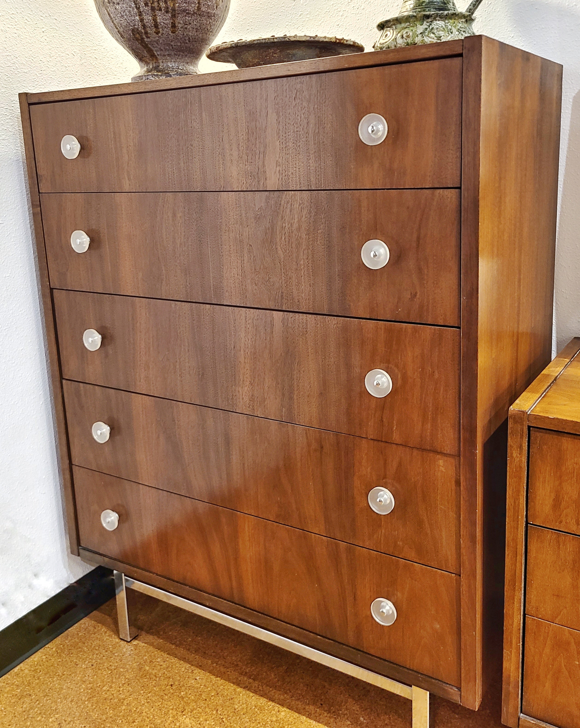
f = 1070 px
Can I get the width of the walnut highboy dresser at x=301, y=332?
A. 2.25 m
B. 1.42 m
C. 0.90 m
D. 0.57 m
C
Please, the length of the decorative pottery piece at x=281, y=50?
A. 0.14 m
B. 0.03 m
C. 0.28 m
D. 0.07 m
C
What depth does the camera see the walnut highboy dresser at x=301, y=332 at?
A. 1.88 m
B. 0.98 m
A
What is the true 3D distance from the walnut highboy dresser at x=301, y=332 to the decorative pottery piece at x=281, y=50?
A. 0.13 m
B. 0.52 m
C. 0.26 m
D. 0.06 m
B
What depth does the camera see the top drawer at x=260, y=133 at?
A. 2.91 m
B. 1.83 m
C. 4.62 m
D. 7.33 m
B
